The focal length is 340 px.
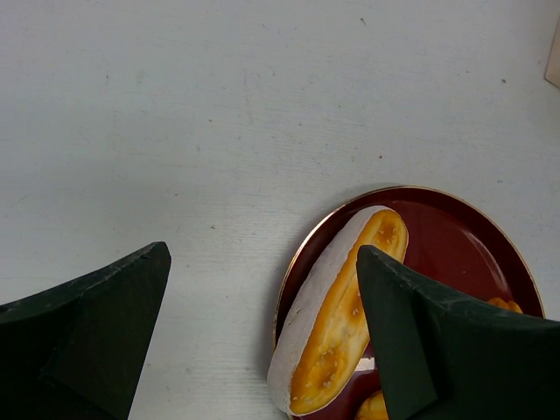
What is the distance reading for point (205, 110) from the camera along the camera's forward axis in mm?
351

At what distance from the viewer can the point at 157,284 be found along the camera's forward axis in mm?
135

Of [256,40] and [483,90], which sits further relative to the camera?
[483,90]

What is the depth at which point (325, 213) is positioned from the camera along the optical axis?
360mm

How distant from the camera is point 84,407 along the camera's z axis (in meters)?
0.085

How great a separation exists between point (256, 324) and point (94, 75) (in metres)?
0.288

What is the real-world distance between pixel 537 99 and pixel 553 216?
0.159 m

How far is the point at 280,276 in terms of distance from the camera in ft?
1.109

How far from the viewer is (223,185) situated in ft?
1.120

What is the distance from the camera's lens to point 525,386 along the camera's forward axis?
57 mm

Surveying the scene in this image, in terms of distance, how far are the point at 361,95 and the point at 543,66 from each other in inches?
11.26

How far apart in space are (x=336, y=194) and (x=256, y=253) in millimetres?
106

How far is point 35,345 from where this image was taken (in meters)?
0.065

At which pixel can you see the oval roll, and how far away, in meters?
(346, 310), 0.285 meters

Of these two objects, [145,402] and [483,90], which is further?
[483,90]

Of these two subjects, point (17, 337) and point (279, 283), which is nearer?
point (17, 337)

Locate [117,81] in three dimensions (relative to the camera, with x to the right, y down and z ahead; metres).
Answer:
(-0.154, -0.130, 0.337)

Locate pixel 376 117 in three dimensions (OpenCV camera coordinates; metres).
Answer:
(0.119, -0.110, 0.394)
